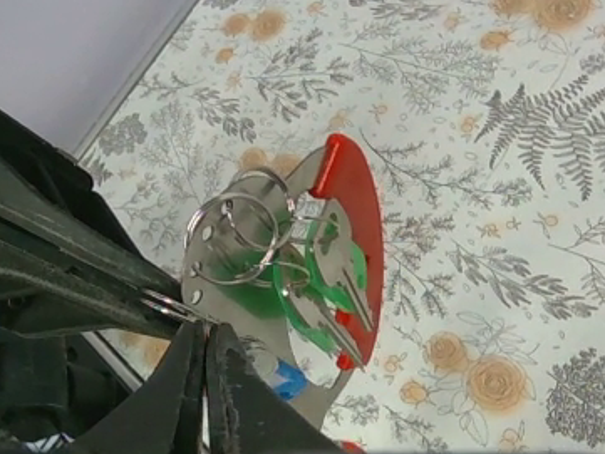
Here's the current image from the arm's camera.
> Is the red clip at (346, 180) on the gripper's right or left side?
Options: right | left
right
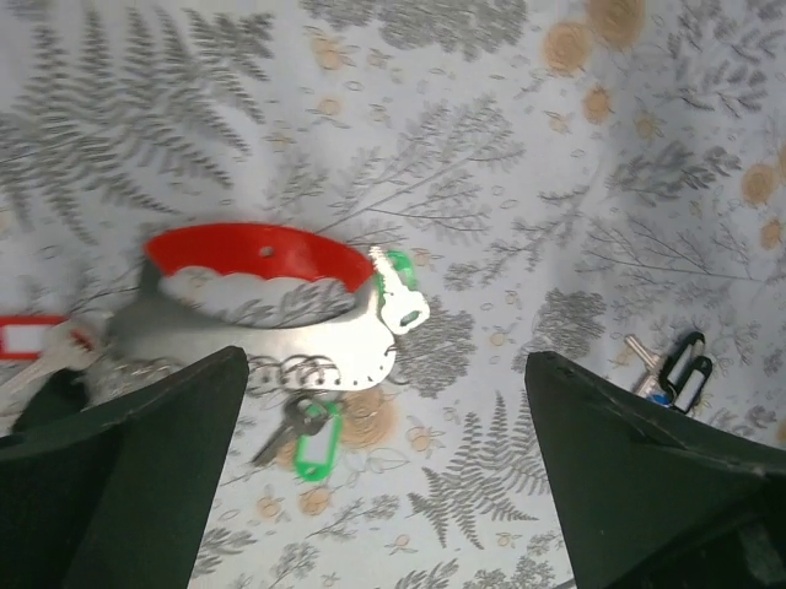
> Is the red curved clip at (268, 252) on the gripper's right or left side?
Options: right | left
left
